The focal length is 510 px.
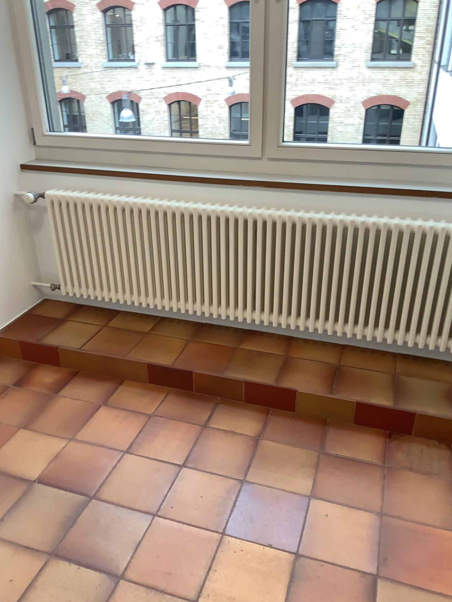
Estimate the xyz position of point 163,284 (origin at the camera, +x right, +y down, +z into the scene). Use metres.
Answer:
(-0.33, -0.09, 2.70)

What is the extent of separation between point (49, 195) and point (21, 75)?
2.10 feet

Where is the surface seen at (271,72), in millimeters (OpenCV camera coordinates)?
(202, -1018, 2260)

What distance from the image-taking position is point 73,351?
2.60 m

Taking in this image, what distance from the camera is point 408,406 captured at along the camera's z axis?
2.14 m

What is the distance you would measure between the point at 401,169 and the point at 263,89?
2.33ft

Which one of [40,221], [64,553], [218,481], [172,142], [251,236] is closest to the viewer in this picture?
[64,553]

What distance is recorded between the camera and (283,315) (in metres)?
2.56

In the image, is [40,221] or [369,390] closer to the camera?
[369,390]

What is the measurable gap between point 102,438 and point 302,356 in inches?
39.9

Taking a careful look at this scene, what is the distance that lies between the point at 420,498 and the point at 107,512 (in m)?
1.12

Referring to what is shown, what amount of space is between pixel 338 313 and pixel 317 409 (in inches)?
19.5

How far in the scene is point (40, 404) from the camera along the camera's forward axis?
2.38m

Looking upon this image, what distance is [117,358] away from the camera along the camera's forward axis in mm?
2534

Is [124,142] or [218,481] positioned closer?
[218,481]

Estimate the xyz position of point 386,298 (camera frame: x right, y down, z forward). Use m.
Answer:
(0.75, -0.01, 2.39)

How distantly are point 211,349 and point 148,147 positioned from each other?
3.61 ft

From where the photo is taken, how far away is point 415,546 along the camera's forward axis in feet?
5.51

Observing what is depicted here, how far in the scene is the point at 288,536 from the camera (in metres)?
1.71

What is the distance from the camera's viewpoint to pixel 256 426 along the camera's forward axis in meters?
2.23

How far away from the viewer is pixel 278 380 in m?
2.33

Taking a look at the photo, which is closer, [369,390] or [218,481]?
[218,481]

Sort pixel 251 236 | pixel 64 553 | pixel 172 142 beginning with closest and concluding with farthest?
pixel 64 553
pixel 251 236
pixel 172 142
